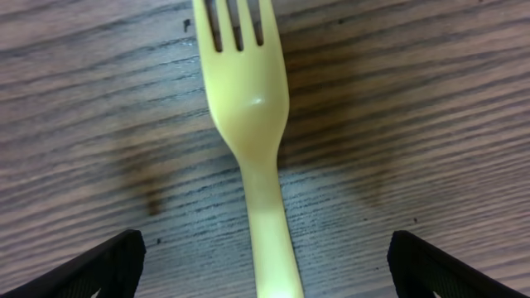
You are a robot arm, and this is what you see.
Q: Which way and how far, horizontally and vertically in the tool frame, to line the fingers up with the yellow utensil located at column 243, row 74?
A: Left 6 millimeters, then up 58 millimeters
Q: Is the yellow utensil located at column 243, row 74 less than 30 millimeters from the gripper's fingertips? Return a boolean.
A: False
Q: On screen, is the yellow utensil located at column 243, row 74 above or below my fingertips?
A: Above
